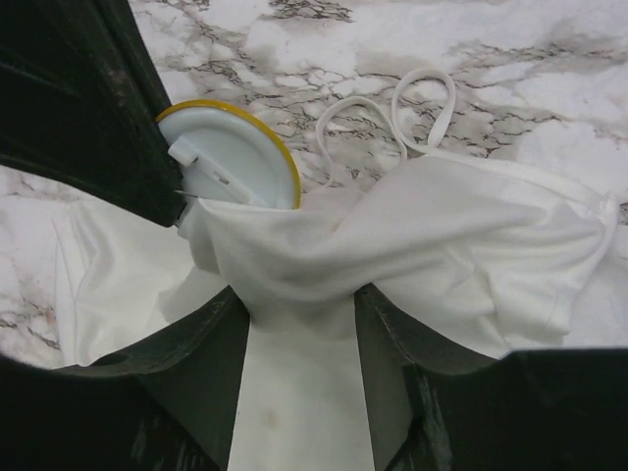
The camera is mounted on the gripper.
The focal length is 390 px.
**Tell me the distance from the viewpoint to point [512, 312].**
0.177 metres

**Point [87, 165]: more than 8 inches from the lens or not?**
no

